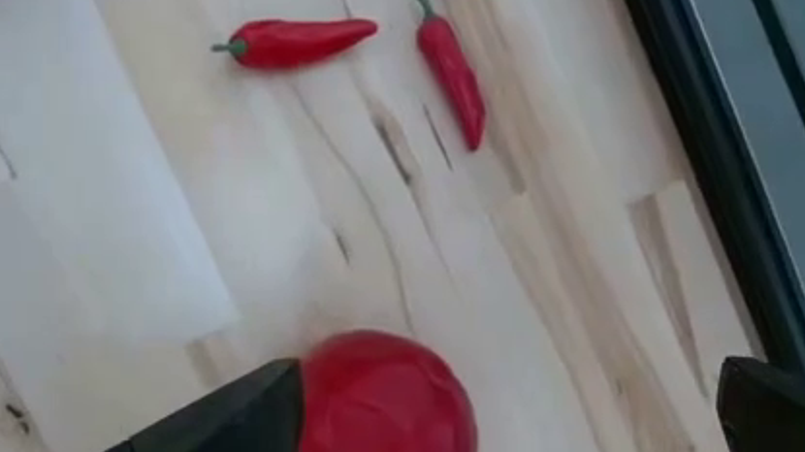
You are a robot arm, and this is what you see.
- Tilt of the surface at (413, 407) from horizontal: 20°
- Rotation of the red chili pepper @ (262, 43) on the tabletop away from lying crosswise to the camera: 12°
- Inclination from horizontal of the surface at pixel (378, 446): 19°
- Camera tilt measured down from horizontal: 68°
